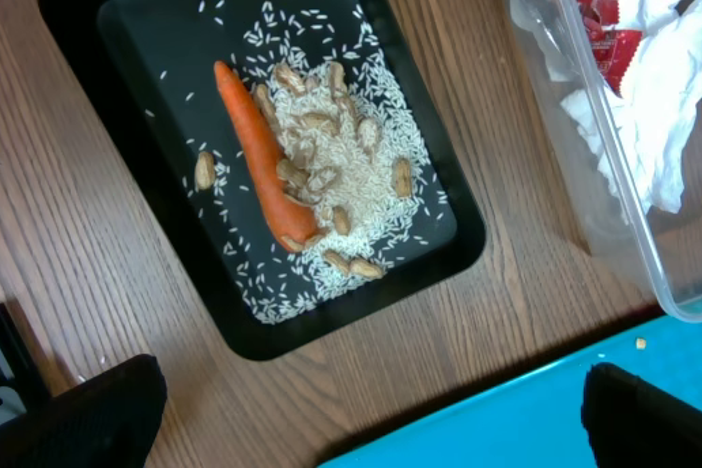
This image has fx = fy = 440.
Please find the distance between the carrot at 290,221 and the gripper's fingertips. The fingertips are 21.9 centimeters from the carrot at 290,221.
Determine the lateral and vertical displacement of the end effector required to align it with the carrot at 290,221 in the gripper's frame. The sideways and vertical offset from the gripper's axis to the carrot at 290,221 is 5.9 centimeters left and 5.9 centimeters down.
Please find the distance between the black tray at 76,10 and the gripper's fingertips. The fingertips are 32.8 centimeters from the black tray at 76,10.
